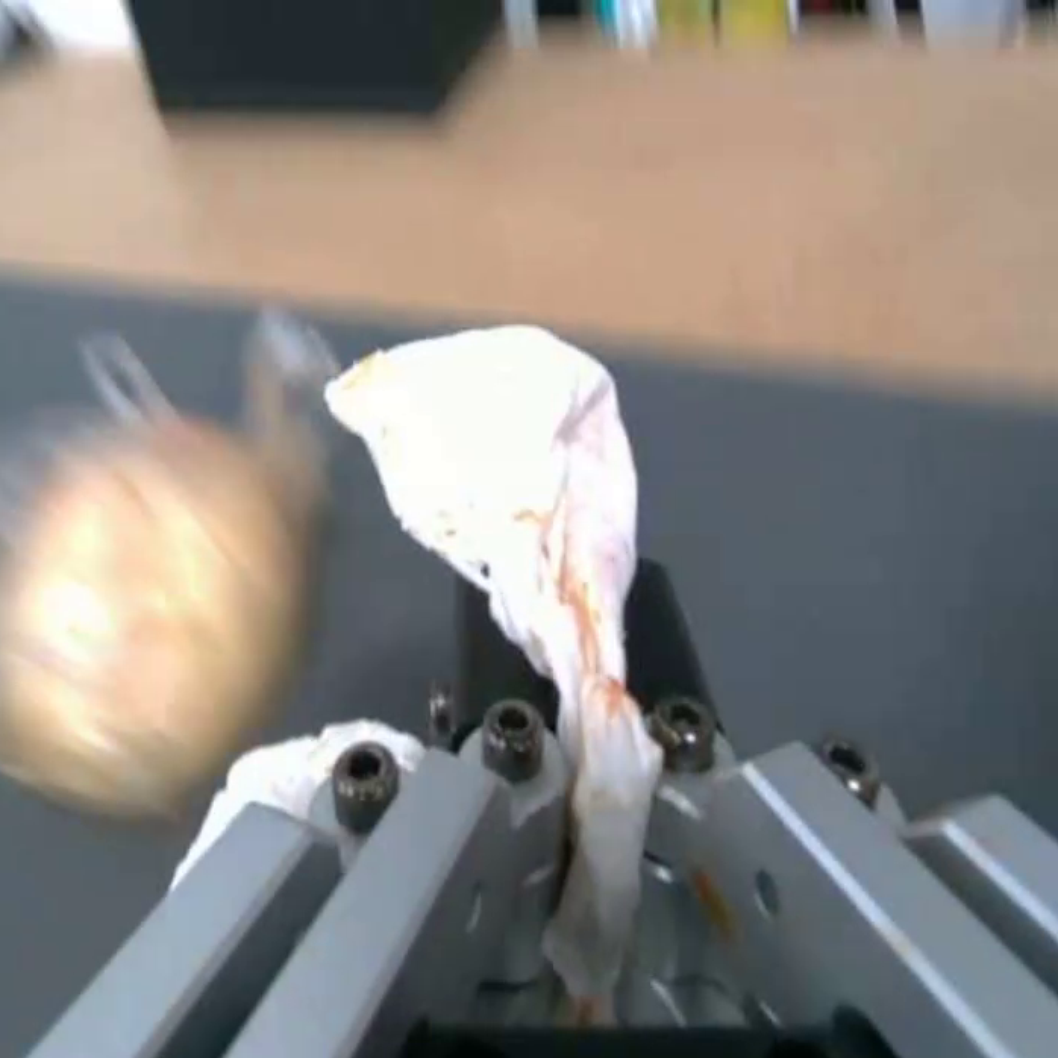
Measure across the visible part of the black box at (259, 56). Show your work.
True span ≈ 20.1 cm
Edge pixels: (143, 56), (473, 56)
Span in the image = 473 - 143 = 330 px
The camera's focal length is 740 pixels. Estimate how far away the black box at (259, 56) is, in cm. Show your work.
Depth = focal length · true span / span in the image = 740 · 20.1 / 330 = 45.1 cm
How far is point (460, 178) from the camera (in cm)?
34.3
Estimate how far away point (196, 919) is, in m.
0.065
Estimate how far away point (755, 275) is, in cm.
26.4
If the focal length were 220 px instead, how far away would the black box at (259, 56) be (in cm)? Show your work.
Depth = focal length · true span / span in the image = 220 · 20.1 / 330 = 13.4 cm
